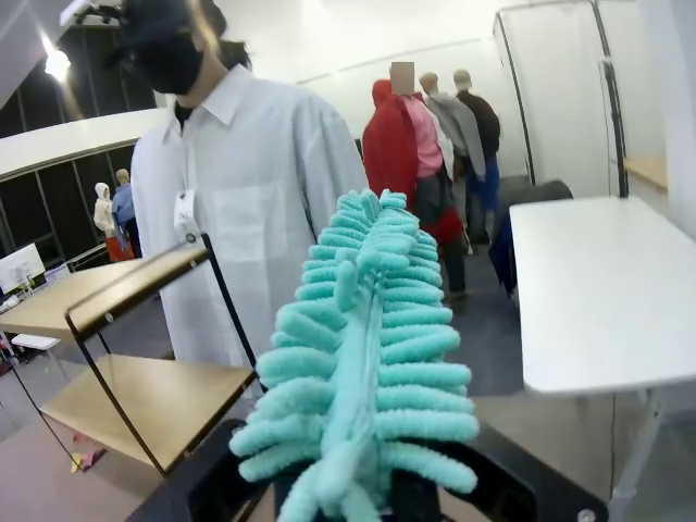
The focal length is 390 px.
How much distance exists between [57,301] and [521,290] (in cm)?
90.0

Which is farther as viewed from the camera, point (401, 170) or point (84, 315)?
point (401, 170)

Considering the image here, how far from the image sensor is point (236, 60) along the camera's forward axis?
663mm

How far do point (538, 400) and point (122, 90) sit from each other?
22.134 ft

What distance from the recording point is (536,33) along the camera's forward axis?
268.9 cm

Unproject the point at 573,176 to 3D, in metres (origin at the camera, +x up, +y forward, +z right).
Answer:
(0.865, 3.114, 2.066)

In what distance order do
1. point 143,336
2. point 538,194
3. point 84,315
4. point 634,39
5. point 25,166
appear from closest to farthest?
point 84,315 → point 538,194 → point 634,39 → point 143,336 → point 25,166

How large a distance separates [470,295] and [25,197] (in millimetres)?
5956

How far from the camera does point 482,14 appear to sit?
384.3 centimetres

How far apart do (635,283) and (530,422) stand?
0.940m

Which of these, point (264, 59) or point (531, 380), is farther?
point (264, 59)

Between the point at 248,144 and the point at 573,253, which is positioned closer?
the point at 248,144

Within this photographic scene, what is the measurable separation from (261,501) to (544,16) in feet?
12.411

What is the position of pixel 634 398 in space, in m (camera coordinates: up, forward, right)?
(-0.556, 1.318, 1.247)

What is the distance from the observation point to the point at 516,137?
4.378 meters

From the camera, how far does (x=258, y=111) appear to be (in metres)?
0.608

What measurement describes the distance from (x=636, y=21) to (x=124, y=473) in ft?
13.042

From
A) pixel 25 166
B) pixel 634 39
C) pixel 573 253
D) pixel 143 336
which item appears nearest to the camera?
pixel 573 253

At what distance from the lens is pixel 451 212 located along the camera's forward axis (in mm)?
2346

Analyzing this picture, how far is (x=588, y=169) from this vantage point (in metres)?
3.035

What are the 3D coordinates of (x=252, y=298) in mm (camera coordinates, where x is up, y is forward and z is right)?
(-48, 663, -166)

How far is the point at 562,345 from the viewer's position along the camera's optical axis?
62.5cm

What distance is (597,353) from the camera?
0.573m
